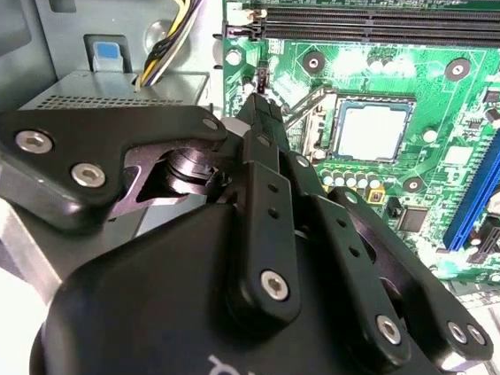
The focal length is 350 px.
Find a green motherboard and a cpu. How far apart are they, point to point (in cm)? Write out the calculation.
Green motherboard: pixel (445, 74), depth ≈ 18.5 cm
Cpu: pixel (372, 130), depth ≈ 20.3 cm
Offset in the image plane ≈ 4.3 cm
Depth offset = 20.3 − 18.5 = 1.8 cm
Total distance = √(offset in the image plane² + depth offset²) = √(4.3² + 1.8²) = 4.7 cm
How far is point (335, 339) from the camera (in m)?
0.074
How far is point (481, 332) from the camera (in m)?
0.095
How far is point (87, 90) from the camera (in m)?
0.191
